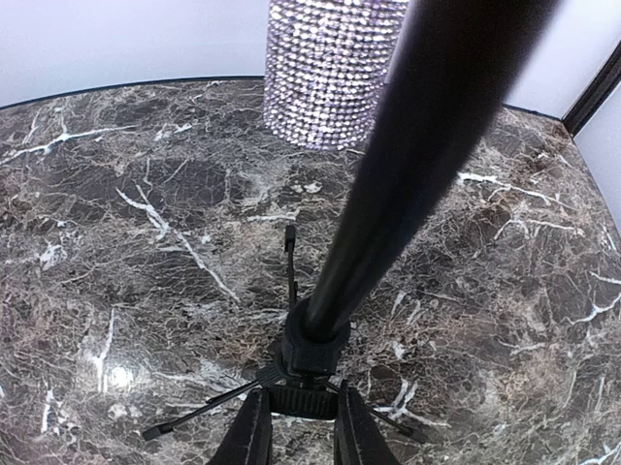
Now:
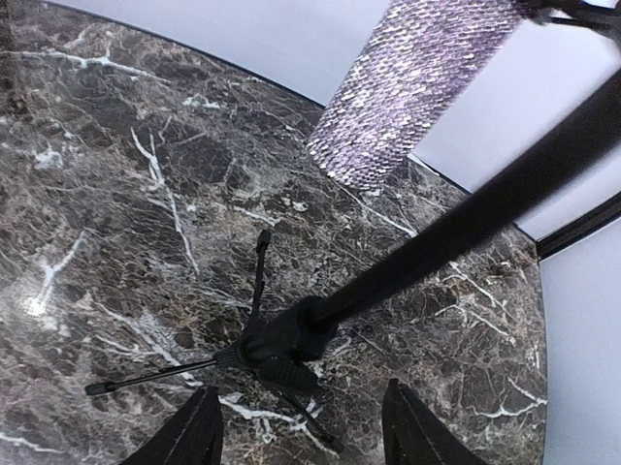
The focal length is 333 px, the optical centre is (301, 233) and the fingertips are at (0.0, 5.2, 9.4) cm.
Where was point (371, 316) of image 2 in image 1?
[430, 268]
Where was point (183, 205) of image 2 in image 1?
[197, 240]
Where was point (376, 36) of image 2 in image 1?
out of view
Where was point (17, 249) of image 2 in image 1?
[61, 353]
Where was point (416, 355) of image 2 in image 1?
[491, 288]
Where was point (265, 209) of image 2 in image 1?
[279, 206]
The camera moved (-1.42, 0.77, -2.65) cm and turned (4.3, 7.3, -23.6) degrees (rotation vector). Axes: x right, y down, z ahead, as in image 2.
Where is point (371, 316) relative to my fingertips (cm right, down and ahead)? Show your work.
In image 1: (430, 268)
Lens distortion: too large to triangulate
Estimated depth ≈ 31.2 cm
Right of the camera ≈ 6.8 cm
Down from the camera ≈ 8.0 cm
Offset = (right, down, depth) - fingertips = (6.8, 8.0, 31.2) - (0.0, 5.2, 9.4) = (6.8, 2.8, 21.8) cm
Between the fingers? no
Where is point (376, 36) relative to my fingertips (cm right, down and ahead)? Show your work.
In image 1: out of view, so can't triangulate
Estimated depth ≈ 9.8 cm
Right of the camera ≈ 2.6 cm
Down from the camera ≈ -6.7 cm
Offset = (right, down, depth) - fingertips = (2.6, -6.7, 9.8) - (0.0, 5.2, 9.4) = (2.6, -11.9, 0.4) cm
Between the fingers? no
